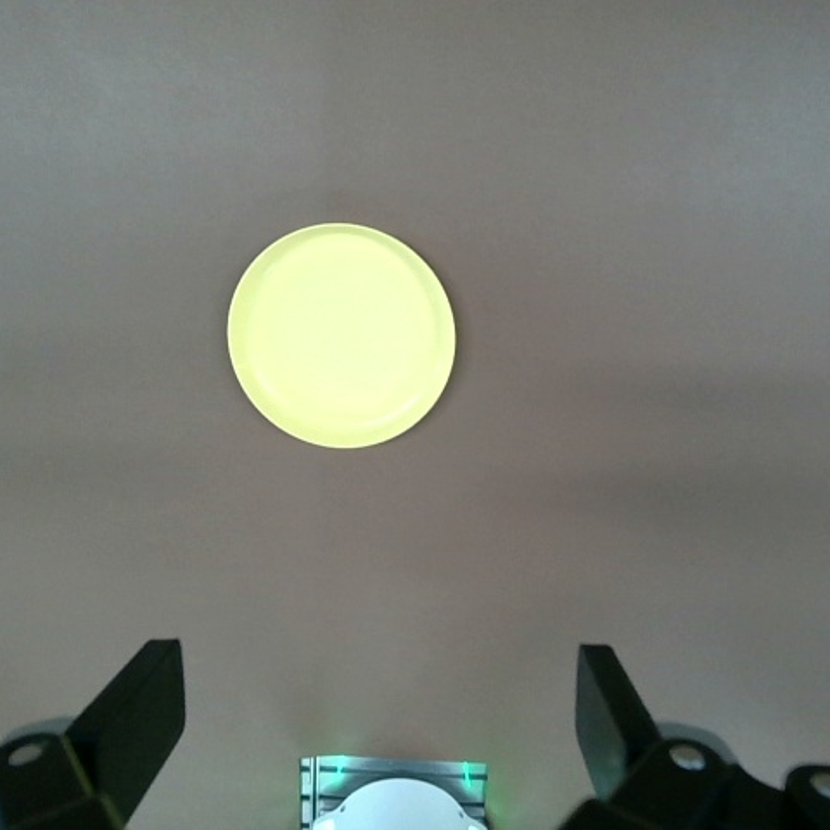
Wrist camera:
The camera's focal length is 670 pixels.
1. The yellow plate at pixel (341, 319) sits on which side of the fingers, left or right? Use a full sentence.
From the hand's current position, the yellow plate at pixel (341, 319) is to the left.
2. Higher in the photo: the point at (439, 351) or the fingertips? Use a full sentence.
The point at (439, 351) is higher in the photo.
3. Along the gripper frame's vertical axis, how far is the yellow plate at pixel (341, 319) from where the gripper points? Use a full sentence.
The up/down move of the end effector in its own frame that lines it up with the yellow plate at pixel (341, 319) is 9.5 cm up.
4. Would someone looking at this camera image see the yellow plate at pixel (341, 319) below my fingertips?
No.
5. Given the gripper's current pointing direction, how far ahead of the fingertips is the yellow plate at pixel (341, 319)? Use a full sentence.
The forward offset of the yellow plate at pixel (341, 319) from the gripper's fingertips along the gripper's pointing direction is 40.1 cm.
